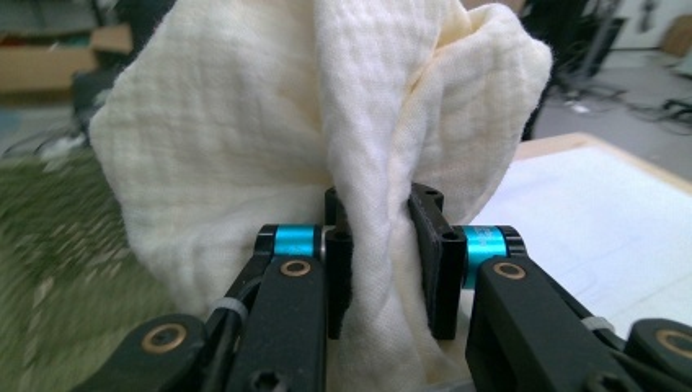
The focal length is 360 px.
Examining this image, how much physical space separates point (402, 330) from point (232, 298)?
4.2 centimetres

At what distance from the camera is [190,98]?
11.1 centimetres

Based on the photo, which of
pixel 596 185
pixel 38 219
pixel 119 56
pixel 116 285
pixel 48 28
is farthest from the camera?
pixel 48 28

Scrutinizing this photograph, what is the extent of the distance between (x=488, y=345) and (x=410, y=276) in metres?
0.025

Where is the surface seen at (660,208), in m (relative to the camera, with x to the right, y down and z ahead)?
(0.471, 0.018, 0.527)

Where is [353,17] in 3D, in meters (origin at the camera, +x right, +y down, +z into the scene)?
(0.002, -0.047, 0.093)

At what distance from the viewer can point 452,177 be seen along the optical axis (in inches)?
5.91

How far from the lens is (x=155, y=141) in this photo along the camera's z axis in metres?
0.115

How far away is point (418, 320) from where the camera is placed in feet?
0.291

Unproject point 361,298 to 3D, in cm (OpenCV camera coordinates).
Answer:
(0.4, 2.5, 8.5)

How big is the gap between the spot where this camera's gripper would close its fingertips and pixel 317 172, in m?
0.026

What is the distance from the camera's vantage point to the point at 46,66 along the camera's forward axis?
1835 mm

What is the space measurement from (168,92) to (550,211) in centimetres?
51.0

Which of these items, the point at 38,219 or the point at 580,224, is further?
the point at 580,224

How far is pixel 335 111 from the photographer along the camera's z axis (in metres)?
0.092

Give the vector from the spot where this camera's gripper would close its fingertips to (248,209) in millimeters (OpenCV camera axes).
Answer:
(-42, -3, 5)

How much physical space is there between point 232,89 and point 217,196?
37mm

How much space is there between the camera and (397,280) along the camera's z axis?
9.2 cm

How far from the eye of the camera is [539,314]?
59 millimetres

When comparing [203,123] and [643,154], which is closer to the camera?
[203,123]

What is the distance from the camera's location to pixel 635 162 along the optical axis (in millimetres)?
653

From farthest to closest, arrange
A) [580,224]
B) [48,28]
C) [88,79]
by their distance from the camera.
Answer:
1. [48,28]
2. [88,79]
3. [580,224]

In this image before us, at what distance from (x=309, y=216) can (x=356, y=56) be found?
5.3 cm

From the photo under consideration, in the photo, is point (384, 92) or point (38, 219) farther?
point (38, 219)

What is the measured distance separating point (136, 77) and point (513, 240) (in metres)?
0.120

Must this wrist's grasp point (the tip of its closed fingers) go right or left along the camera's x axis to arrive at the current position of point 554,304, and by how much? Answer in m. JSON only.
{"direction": "right", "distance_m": 0.027}

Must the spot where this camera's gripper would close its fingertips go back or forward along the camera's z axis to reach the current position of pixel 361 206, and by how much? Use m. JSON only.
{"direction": "back", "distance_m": 0.025}
